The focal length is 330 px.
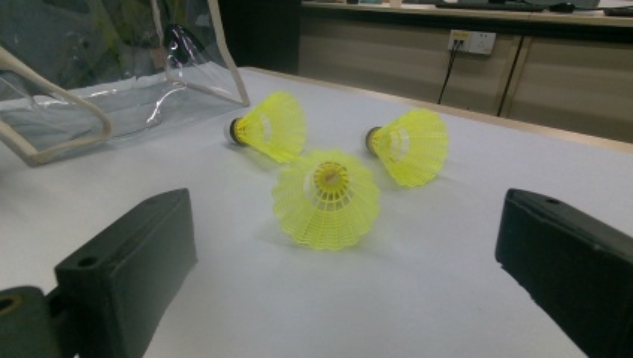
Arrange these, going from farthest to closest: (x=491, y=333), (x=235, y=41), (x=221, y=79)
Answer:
(x=235, y=41), (x=221, y=79), (x=491, y=333)

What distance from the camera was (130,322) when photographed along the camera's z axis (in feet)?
0.203

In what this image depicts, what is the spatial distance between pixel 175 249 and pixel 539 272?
9.0 centimetres

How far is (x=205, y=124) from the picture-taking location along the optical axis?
0.384 m

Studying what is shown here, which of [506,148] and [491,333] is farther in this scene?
[506,148]

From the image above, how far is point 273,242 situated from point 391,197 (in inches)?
4.06

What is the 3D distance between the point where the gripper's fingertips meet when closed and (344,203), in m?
0.120

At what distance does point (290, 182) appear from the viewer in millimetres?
209

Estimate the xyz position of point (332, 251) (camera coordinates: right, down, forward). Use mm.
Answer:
(10, 46, 204)

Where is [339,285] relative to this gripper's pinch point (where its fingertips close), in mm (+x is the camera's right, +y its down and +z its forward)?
(4, 53, 68)

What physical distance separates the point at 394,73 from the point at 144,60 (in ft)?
4.592

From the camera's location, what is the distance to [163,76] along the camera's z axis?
1.238 ft

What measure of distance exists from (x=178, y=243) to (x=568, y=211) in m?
0.097

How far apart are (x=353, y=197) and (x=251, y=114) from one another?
0.470ft

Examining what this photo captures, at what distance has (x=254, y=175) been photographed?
0.932 feet

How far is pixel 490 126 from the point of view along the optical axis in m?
0.392

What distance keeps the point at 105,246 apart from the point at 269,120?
0.868 feet

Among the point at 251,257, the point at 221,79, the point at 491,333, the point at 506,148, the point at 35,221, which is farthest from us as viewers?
the point at 221,79

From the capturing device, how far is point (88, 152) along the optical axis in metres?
0.315

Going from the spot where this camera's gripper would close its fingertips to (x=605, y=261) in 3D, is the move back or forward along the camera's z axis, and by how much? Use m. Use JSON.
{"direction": "back", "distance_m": 0.050}

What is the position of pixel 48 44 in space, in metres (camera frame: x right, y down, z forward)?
(-0.239, -0.120, 0.288)

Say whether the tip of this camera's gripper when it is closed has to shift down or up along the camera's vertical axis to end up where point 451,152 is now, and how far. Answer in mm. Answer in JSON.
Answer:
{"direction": "up", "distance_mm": 32}

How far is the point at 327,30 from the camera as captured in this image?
168.2 centimetres

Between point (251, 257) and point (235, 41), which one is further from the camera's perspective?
point (235, 41)

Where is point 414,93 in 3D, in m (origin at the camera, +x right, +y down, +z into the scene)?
(0.470, -0.410, 1.553)

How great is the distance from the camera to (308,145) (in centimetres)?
34.1

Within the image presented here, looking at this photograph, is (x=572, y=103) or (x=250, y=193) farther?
(x=572, y=103)
